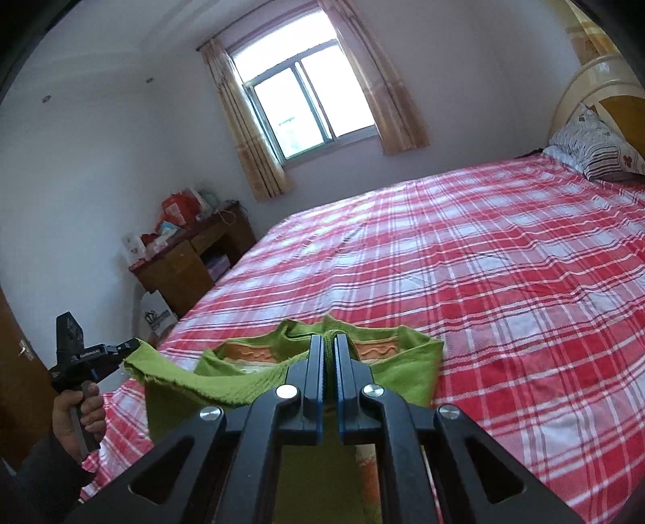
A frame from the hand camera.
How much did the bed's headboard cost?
The photo can't tell me what the headboard cost.
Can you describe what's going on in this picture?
Dark gripper jaws hold a green cloth item over a bed with a red and white plaid cover, while a hand at the left holds a black device in a bedroom with a curtained window and a wooden desk.
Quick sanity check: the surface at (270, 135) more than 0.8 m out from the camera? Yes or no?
Yes.
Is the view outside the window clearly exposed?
No, the outside is mostly washed out to bright white.
